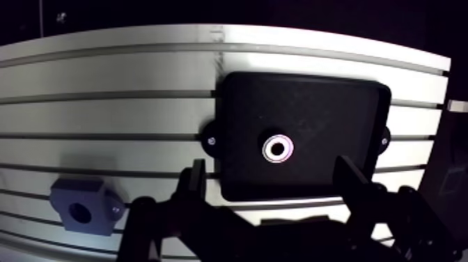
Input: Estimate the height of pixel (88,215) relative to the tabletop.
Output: roughly 1.9 cm
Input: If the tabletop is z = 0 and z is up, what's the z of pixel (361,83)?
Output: roughly 1.5 cm
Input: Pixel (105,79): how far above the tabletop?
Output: roughly 0.0 cm
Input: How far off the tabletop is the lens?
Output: roughly 27.7 cm
